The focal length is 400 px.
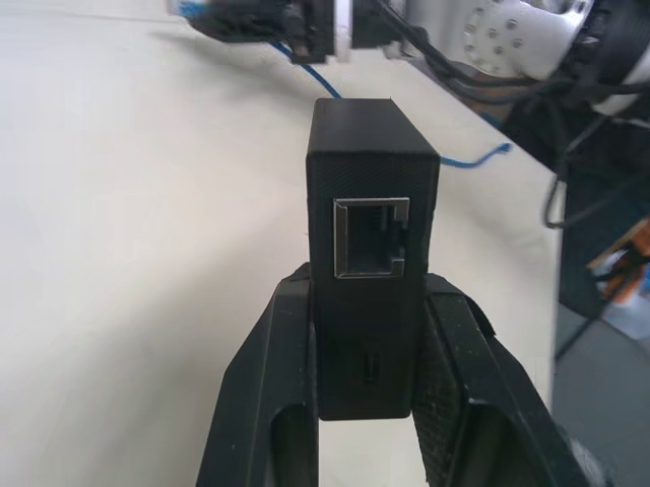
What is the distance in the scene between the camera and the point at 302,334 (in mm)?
69

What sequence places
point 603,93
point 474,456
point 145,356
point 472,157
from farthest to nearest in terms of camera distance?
point 472,157
point 603,93
point 145,356
point 474,456

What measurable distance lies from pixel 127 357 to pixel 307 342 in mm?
131

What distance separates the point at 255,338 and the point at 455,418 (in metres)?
0.036

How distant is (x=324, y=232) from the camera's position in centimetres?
7.0

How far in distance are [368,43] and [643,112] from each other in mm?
190

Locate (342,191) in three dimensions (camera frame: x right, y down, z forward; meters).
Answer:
(0.003, -0.009, 0.067)

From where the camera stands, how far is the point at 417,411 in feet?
0.255

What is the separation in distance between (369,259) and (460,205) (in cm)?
33.0

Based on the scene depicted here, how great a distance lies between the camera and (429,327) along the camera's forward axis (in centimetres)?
7.2

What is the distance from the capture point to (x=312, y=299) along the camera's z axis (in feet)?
0.248

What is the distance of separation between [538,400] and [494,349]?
10 millimetres

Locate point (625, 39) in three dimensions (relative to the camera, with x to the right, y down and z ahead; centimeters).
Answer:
(18.0, -12.4, 23.7)

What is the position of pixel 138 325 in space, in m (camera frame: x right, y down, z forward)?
(-0.083, 0.036, 0.177)

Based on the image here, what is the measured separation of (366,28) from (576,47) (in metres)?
0.133

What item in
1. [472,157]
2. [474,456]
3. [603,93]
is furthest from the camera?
[472,157]

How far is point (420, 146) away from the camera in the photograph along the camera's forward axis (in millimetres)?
69

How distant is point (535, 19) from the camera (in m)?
0.252

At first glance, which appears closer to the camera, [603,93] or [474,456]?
[474,456]

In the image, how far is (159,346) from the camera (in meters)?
0.175

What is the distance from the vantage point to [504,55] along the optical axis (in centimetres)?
27.1

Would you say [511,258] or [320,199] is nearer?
[320,199]

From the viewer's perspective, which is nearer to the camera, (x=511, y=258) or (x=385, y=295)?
(x=385, y=295)
